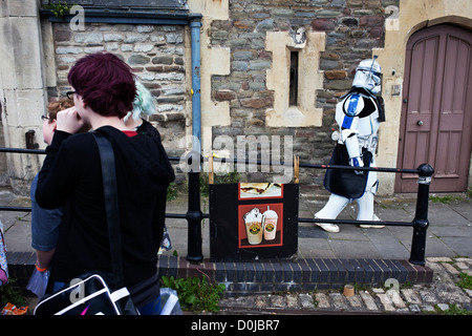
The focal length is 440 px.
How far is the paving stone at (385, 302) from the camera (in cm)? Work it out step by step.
Opposite edges: (381, 293), (391, 311)
Physical size ≈ 16.4 cm
Size in pixels = sqrt((391 - 381)^2 + (311 - 293)^2) = 21 px
Depth = focal length * physical size / size in pixels = 440 * 16.4 / 21 = 343.6 cm
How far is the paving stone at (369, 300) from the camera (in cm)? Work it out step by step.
Opposite edges: (362, 290), (373, 310)
Physical size ≈ 18.0 cm
Size in pixels = sqrt((373 - 362)^2 + (310 - 290)^2) = 23 px
Depth = focal length * physical size / size in pixels = 440 * 18.0 / 23 = 344.3 cm
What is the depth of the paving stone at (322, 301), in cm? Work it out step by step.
Opposite edges: (319, 292), (324, 308)
Physical size ≈ 12.9 cm
Size in pixels = sqrt((324 - 319)^2 + (308 - 292)^2) = 17 px
Depth = focal length * physical size / size in pixels = 440 * 12.9 / 17 = 333.9 cm
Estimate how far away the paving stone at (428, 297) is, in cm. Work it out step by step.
Opposite edges: (419, 290), (437, 302)
Physical size ≈ 17.5 cm
Size in pixels = sqrt((437 - 419)^2 + (302 - 290)^2) = 22 px
Depth = focal length * physical size / size in pixels = 440 * 17.5 / 22 = 350.0 cm
